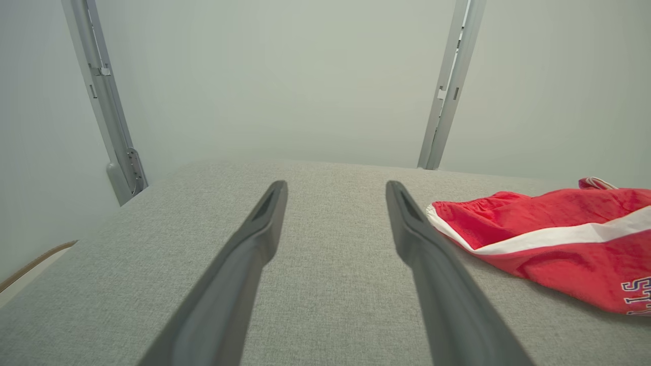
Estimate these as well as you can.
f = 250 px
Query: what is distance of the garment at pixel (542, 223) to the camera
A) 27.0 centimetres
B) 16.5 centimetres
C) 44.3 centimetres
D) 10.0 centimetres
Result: A
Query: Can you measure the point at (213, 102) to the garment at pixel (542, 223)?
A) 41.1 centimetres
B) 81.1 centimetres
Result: B
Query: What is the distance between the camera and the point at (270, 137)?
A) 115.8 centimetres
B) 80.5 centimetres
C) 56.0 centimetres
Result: B
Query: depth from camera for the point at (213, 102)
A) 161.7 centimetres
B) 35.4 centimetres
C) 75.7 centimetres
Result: C
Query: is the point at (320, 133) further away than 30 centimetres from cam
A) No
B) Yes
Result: B
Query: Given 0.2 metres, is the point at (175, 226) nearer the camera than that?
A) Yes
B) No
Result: B
